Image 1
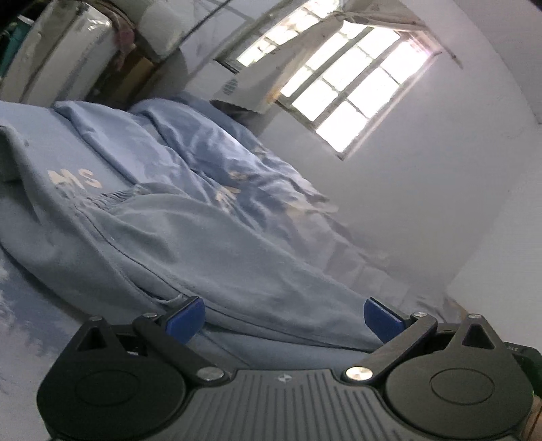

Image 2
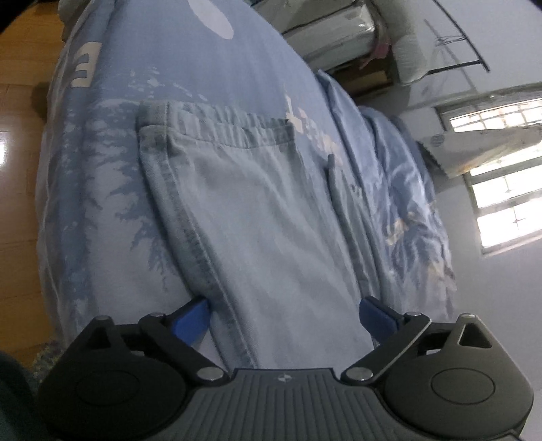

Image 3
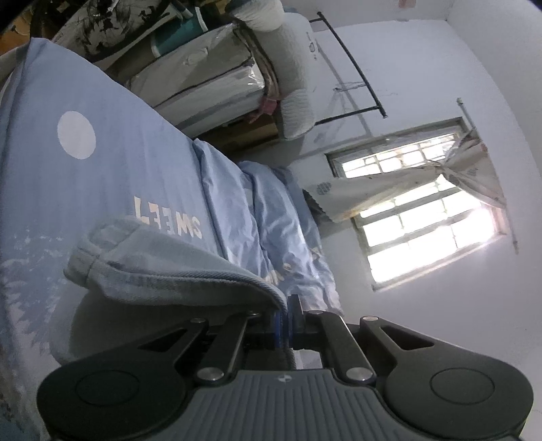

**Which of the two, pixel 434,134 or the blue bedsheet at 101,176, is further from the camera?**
Probably pixel 434,134.

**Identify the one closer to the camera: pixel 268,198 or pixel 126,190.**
Pixel 126,190, I think.

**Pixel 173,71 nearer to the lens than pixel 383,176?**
Yes.

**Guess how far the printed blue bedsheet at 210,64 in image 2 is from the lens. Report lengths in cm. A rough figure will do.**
Roughly 20 cm from the viewpoint.

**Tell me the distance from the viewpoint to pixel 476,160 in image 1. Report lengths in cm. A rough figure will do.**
Depth: 130 cm.

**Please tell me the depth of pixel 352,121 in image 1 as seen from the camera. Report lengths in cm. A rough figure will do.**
Somewhere near 135 cm.

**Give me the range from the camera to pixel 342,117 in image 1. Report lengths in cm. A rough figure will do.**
135 cm.

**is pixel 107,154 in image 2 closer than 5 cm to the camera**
No.

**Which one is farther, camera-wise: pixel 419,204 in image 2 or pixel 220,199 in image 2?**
I'd go with pixel 419,204 in image 2.

